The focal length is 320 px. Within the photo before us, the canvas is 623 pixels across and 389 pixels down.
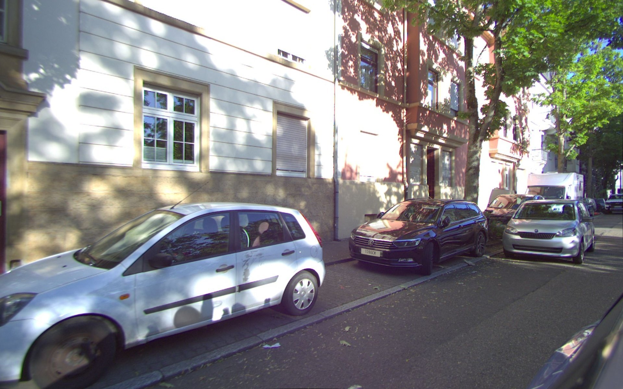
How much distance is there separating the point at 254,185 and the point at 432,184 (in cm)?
1059

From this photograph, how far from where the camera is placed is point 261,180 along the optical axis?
8346 millimetres

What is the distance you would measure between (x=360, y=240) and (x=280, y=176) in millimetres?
2937

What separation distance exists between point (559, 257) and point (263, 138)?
7940mm

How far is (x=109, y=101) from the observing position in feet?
19.9

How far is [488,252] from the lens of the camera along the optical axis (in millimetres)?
8839

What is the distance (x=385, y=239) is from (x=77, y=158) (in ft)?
19.5

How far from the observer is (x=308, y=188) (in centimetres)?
944

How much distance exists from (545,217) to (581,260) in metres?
1.18

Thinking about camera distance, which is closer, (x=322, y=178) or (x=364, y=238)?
(x=364, y=238)

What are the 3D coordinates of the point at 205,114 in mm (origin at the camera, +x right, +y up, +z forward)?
(-2334, 1673, 7380)

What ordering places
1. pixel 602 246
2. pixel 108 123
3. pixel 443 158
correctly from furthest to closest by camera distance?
1. pixel 443 158
2. pixel 602 246
3. pixel 108 123

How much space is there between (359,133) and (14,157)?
8.91 m

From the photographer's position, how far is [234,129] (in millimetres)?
7909

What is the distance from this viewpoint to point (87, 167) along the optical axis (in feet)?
19.0

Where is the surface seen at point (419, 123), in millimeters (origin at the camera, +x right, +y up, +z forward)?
(4480, 2593, 12889)

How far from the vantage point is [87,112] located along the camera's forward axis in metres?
5.85

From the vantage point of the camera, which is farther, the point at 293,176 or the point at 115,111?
the point at 293,176

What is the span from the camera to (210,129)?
24.6 feet

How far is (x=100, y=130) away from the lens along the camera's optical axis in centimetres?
600

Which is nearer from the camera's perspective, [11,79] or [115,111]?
[11,79]

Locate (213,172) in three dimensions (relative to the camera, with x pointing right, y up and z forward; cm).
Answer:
(-217, 40, 742)

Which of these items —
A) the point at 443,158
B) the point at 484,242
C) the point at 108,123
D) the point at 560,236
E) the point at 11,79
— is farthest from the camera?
the point at 443,158
